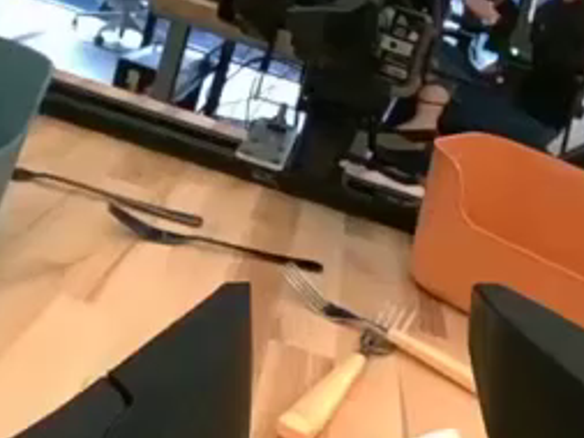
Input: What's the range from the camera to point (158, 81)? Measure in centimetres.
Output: 202.7 centimetres
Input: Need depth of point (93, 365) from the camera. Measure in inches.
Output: 15.5 inches
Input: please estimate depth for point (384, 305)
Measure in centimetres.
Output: 57.1 centimetres
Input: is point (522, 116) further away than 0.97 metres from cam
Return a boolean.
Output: True
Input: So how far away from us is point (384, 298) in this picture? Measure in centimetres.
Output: 58.5 centimetres
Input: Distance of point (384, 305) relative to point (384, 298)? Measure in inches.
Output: 0.6 inches
